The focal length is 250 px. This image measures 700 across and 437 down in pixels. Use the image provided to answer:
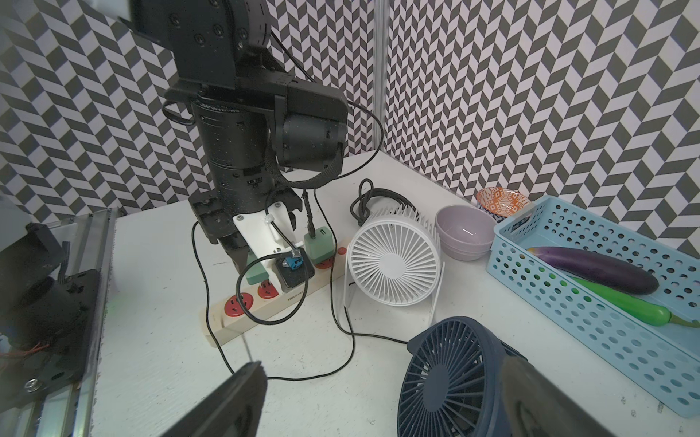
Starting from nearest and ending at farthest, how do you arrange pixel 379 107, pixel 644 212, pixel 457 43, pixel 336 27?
1. pixel 644 212
2. pixel 457 43
3. pixel 336 27
4. pixel 379 107

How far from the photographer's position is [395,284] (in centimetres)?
33.3

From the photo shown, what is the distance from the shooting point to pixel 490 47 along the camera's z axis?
1.601 ft

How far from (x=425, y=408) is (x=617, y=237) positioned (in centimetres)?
43.5

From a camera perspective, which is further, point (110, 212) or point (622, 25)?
point (110, 212)

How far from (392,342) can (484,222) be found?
29.7 centimetres

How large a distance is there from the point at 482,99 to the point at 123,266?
76.0 centimetres

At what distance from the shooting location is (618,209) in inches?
16.03

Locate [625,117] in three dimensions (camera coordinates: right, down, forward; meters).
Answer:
(0.393, -0.159, 0.370)

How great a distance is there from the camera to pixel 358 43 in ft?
2.245

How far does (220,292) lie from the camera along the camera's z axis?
0.385 metres

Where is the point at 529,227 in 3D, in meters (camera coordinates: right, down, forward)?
(0.323, -0.001, 0.483)

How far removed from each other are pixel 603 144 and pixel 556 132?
7.0 centimetres

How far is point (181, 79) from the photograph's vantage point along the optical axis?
18.1cm

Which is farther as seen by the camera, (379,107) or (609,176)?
(379,107)

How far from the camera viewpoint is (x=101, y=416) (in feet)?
0.867

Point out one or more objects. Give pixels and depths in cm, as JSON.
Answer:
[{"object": "navy desk fan", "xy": [454, 378], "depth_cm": 20.3}]

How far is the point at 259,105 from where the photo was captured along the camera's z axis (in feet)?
0.665
